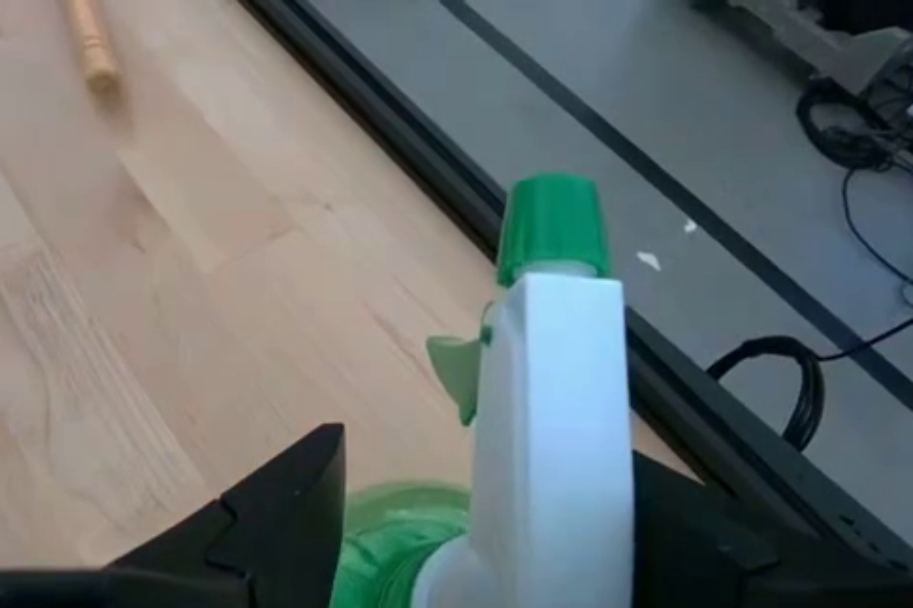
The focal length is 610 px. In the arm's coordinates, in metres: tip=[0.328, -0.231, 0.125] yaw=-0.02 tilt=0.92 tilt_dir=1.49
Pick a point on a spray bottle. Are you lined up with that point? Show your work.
Spray bottle: pixel (548, 415)
Spot straight below the gripper: (448, 444)
Gap right in the image: about 0.007 m
Gap up in the image: about -0.009 m, after correcting for the viewing angle (in raw pixels, the point is above the landing spot)
Image right, in the arm's axes = (cos(yaw), sin(yaw)) = (cos(-0.02), sin(-0.02)) = (1.000, -0.020)
Image up, in the arm's axes = (-sin(yaw), cos(yaw)) = (0.020, 1.000)
Move = gap right * image right + gap up * image up = 0.007 * (1.000, -0.020) + (-0.009) * (0.020, 1.000) = (0.007, -0.009) m
Target = tip + move = (0.328, -0.231) + (0.007, -0.009) = (0.335, -0.240) m
Distance to move = sqrt(0.007^2 + (-0.009)^2) = 0.011 m
Lined up (within 0.02 m)? 0.011 < 0.02, so yes
